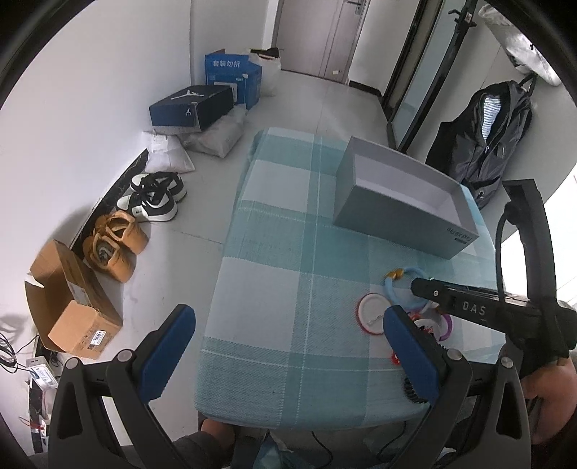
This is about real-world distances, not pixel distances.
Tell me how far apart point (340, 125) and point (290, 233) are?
1.327m

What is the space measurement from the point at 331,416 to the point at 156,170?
3.132ft

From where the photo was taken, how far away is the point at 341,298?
0.659 feet

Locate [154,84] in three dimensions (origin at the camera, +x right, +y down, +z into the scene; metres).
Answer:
(-0.576, -0.694, 0.632)

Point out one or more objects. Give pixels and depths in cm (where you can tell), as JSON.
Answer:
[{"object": "dark jacket", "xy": [494, 136]}, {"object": "white red-edged ring", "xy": [372, 318]}, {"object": "dark shoe box", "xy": [190, 108], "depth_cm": 67.5}]

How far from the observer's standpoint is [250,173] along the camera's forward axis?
0.264 m

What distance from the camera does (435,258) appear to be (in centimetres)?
24.7

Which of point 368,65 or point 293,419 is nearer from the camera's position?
point 293,419

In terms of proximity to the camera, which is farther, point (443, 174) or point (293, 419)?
point (443, 174)

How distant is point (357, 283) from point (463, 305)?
0.113 meters

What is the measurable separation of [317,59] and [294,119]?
130.4 centimetres

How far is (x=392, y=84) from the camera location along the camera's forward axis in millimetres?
1481

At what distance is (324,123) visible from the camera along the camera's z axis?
48.27 inches

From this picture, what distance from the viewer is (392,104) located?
1.504 m

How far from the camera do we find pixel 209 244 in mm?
682

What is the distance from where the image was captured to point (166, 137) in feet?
2.458

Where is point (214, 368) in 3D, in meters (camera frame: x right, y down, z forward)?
(-0.058, 0.097, 0.150)

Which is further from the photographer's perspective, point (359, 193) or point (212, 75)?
point (212, 75)
